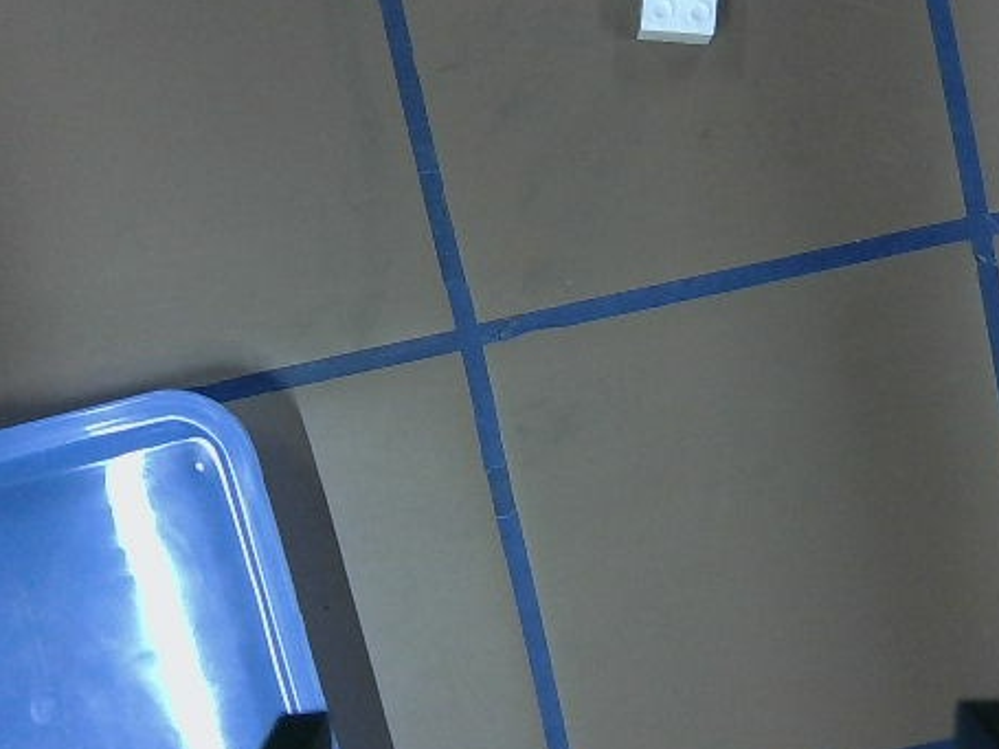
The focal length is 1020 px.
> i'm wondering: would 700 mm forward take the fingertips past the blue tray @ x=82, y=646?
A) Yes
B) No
A)
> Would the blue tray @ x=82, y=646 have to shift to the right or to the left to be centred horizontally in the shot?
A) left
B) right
B)
